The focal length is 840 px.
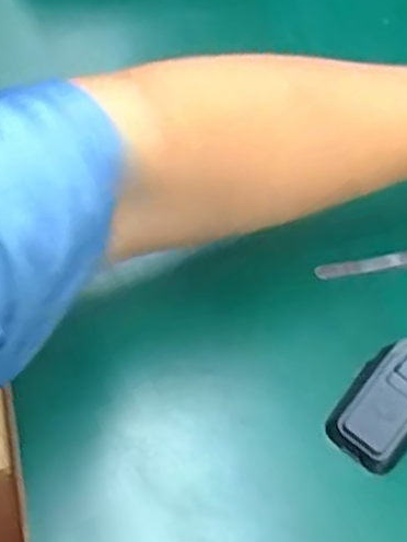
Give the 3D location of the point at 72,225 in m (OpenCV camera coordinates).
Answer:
(-0.054, -0.019, 0.342)

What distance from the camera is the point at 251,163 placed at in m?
0.413

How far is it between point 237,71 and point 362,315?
0.557ft

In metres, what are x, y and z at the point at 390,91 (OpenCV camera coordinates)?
(0.098, -0.094, 0.434)

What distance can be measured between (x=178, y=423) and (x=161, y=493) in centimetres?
3.9

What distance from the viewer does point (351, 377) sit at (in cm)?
47.8

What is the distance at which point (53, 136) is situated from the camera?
1.141 feet

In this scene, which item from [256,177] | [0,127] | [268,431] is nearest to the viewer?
[0,127]

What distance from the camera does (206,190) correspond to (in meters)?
0.407

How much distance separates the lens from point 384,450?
1.453 feet

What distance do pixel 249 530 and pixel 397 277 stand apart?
0.570 ft

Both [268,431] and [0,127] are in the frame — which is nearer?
[0,127]

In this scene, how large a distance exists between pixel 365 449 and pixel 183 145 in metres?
0.186

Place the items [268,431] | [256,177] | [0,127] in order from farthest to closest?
[268,431], [256,177], [0,127]

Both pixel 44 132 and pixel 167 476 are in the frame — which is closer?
pixel 44 132

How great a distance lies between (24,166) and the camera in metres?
0.334

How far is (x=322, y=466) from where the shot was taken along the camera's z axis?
457 millimetres

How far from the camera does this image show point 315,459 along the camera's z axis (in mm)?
459

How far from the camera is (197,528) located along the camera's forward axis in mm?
439

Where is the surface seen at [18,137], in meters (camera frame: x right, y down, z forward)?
(-0.076, -0.055, 0.337)

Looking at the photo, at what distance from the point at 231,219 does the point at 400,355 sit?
0.389 ft

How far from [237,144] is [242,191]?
0.94 inches
